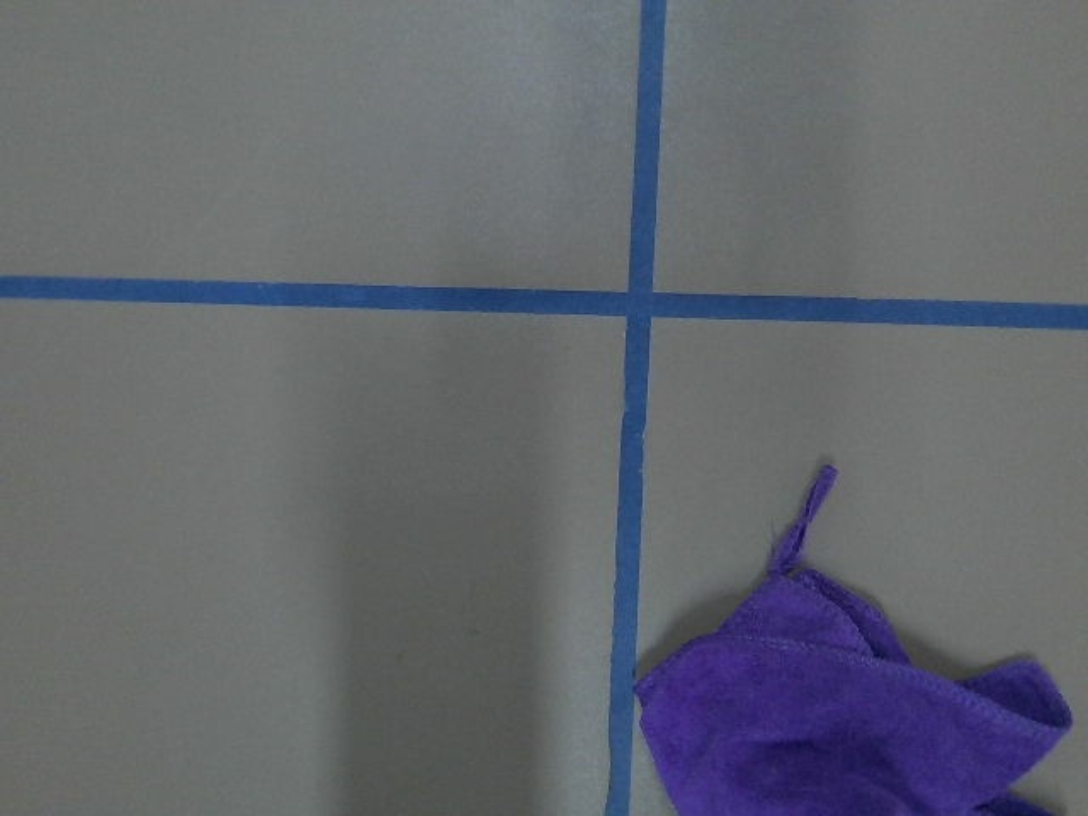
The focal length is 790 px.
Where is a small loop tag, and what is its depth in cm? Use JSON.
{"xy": [787, 551], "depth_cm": 31.3}
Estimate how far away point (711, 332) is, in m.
0.320
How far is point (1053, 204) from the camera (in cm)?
30.9
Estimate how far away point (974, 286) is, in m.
0.311
